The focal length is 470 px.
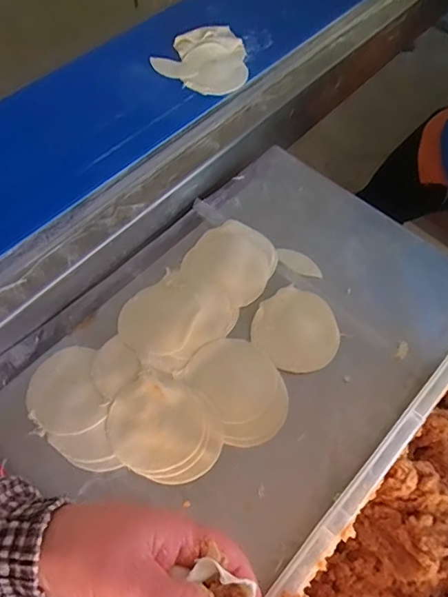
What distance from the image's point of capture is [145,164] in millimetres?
560

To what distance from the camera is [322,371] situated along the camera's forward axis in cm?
48.1

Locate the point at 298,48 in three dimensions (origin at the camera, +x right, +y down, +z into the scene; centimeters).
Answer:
(11.1, -37.2, 70.6)

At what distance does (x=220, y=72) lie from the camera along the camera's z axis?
64.8 cm

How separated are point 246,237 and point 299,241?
7.1 centimetres

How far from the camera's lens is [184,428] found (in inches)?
17.19

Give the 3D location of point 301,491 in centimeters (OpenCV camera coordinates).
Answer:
(6.9, 17.1, 42.0)

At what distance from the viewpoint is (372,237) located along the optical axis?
22.65 inches

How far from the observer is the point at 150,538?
0.24m

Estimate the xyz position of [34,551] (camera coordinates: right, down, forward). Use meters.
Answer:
(-0.089, 0.119, 0.223)

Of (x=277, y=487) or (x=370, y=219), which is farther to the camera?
(x=370, y=219)

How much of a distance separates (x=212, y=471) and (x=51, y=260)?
0.856 feet

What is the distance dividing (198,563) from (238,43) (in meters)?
0.67

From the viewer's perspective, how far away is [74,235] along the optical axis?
50.3 centimetres

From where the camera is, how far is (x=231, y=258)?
20.89 inches

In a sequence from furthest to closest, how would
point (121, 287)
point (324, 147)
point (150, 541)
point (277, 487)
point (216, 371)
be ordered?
point (324, 147)
point (121, 287)
point (216, 371)
point (277, 487)
point (150, 541)

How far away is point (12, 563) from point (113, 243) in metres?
0.34

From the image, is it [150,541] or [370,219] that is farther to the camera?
[370,219]

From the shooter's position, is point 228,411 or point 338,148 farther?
point 338,148

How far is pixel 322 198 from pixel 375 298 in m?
0.15

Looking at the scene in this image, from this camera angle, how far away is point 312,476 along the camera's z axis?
427 mm

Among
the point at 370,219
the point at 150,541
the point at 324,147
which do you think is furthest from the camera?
the point at 324,147

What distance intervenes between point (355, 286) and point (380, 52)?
50.6cm
